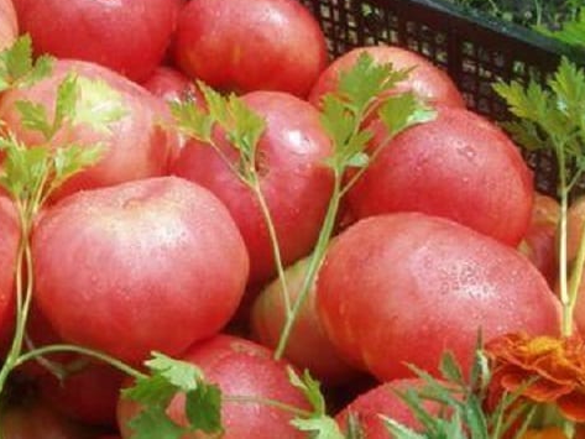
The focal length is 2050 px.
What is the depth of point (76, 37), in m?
1.058
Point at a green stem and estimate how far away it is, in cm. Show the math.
Location: (311, 268)
Endpoints: (276, 358), (340, 174)
Apparent span = √((340 − 276)² + (358 − 174)²) = 195 px
Physical span ≈ 8.7 cm
Depth = focal length × physical span ÷ apparent span = 2050 × 8.7 ÷ 195 = 91.5 cm
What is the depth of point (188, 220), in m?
0.904
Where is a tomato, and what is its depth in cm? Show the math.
Location: (424, 292)
Endpoints: (318, 292), (553, 294)
Apparent span = √((553 − 318)² + (294 − 292)²) = 235 px
Physical span ≈ 10.1 cm
Depth = focal length × physical span ÷ apparent span = 2050 × 10.1 ÷ 235 = 88.1 cm
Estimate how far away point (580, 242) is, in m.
0.962
